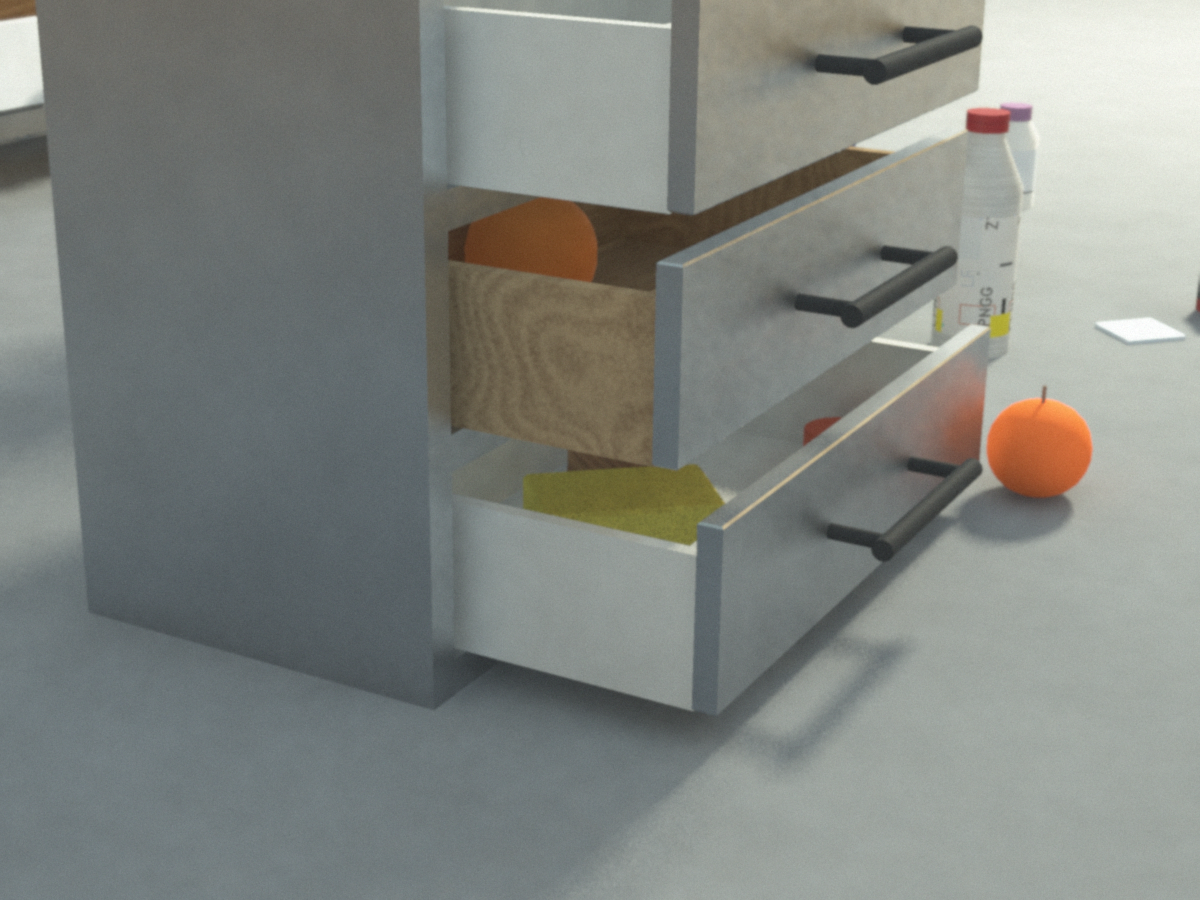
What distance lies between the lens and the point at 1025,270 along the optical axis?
1.61 meters

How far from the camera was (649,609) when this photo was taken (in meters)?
0.83

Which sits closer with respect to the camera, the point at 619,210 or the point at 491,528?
the point at 491,528

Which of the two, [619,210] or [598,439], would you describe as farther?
[619,210]

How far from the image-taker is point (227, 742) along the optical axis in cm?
84.3

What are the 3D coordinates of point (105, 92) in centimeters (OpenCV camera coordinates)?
(-21.8, -15.8, 85.9)

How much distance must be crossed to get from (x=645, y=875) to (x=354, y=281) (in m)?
0.28

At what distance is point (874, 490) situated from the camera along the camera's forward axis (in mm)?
957

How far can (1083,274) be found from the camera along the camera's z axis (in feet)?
5.26

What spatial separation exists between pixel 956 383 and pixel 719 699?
0.29 meters

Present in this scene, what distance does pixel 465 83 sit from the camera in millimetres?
800

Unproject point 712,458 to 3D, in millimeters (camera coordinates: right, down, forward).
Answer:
(65, 5, 1124)

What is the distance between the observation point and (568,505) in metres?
0.97

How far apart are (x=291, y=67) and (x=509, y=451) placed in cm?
30.6

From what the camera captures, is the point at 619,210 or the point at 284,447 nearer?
the point at 284,447

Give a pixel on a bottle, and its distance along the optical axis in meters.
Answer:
(985, 237), 1.350 meters

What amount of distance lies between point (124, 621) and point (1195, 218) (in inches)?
46.81

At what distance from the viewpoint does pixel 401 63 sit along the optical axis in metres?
0.78
